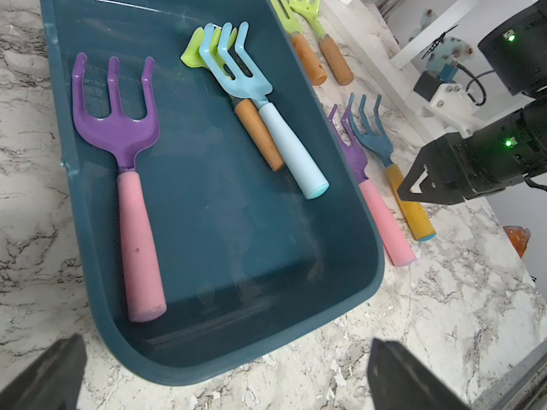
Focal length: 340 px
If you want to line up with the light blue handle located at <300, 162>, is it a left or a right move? right
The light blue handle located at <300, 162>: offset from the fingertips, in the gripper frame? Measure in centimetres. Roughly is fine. 7 right, 7 down and 24 forward
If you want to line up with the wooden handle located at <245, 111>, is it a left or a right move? right
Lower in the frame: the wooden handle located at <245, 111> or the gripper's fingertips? The gripper's fingertips
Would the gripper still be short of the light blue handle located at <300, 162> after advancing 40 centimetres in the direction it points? No
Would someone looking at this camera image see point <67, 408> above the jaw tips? No
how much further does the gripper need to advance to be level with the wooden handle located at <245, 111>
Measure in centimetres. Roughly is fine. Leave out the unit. 29
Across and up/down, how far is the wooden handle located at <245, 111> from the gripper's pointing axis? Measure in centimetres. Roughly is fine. 2 right and 4 down
